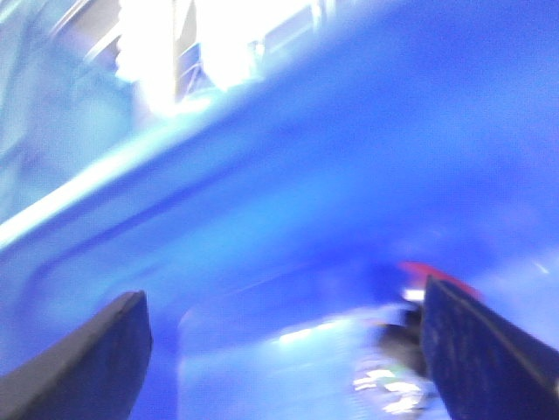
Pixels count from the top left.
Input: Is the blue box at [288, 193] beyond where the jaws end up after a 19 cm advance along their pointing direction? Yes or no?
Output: no
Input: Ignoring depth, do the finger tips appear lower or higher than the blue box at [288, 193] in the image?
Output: lower
